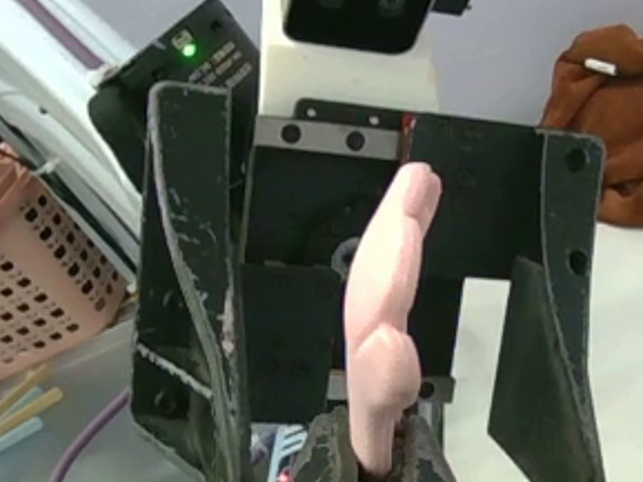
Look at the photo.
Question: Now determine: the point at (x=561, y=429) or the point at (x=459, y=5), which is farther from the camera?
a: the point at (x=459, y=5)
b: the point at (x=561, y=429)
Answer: a: the point at (x=459, y=5)

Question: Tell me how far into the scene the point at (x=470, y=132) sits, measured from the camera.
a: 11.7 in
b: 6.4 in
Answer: a: 11.7 in

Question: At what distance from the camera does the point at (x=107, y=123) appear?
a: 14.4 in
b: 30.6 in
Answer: a: 14.4 in

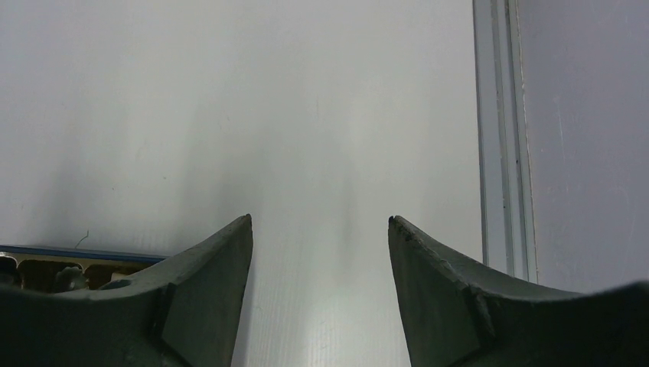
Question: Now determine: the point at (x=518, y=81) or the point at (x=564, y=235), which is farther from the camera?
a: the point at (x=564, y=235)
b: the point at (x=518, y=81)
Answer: b: the point at (x=518, y=81)

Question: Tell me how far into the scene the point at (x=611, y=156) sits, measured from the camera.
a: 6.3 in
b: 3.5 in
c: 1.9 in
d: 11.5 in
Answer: d: 11.5 in

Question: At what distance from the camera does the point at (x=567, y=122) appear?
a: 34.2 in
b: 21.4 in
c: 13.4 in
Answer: c: 13.4 in

